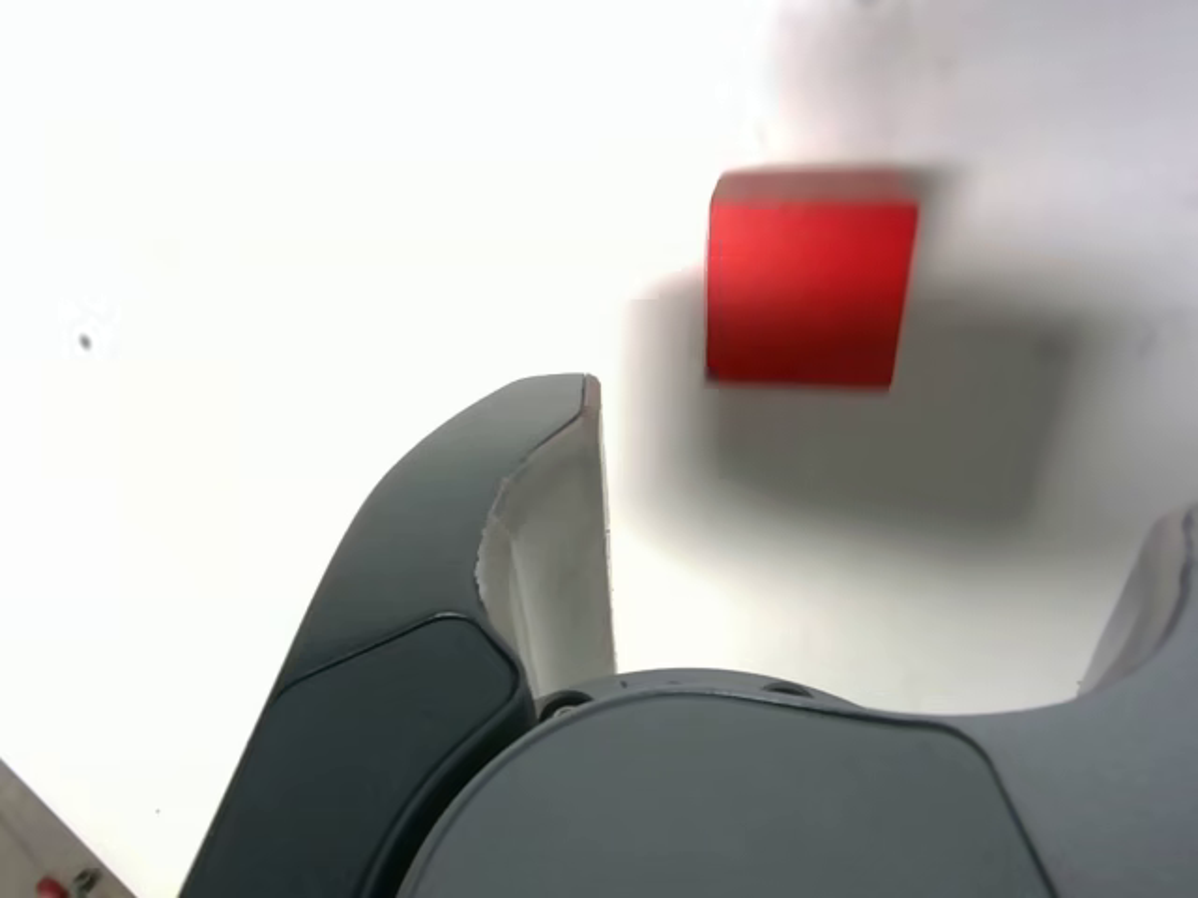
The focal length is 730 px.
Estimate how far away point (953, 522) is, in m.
0.215
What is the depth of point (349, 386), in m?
0.239
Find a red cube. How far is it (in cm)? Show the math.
Location: (809, 247)
Edges: (708, 272), (906, 280)
Apparent span = √((906 - 708)² + (280 - 272)²) = 198 px
Real span ≈ 4.1 cm
Distance = focal length × real span / apparent span = 730 × 4.1 / 198 = 15.1 cm
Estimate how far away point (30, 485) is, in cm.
30.0
